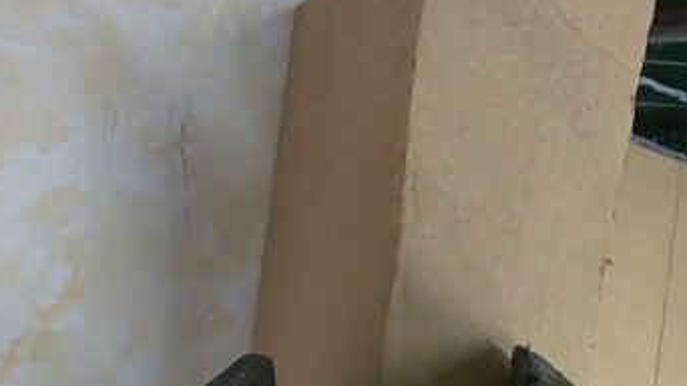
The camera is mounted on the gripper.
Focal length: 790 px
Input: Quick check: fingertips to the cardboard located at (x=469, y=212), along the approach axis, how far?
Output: about 1.9cm
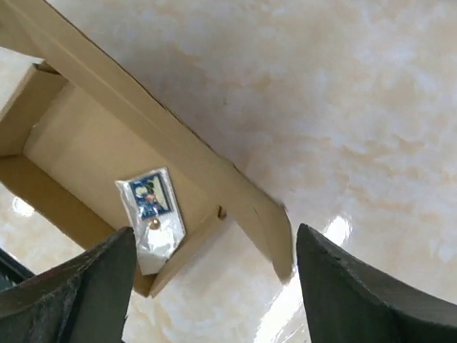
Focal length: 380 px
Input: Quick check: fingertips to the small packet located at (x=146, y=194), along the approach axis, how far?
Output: about 12.7cm
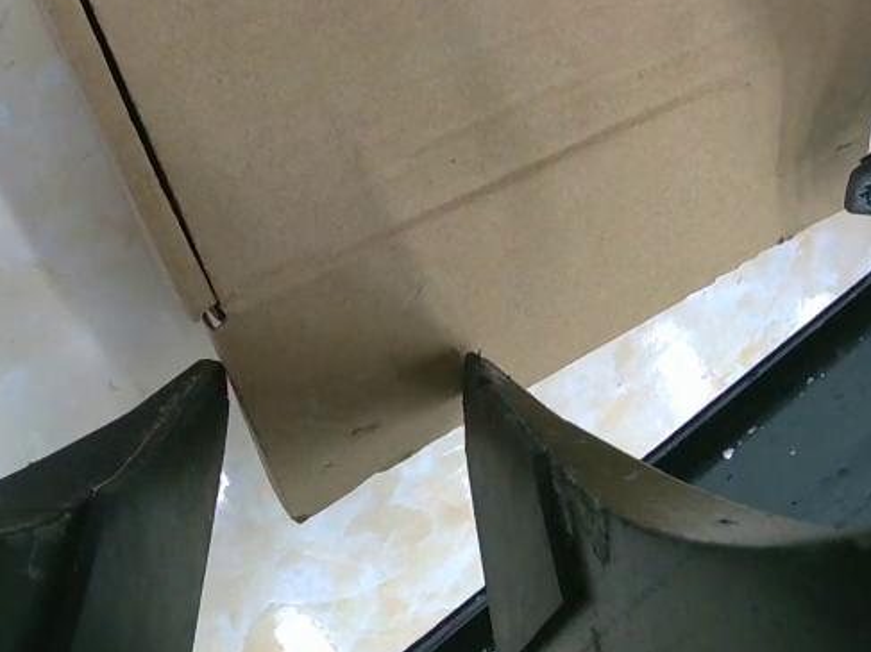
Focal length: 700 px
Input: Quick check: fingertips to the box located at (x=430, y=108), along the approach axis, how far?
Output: about 2.9cm
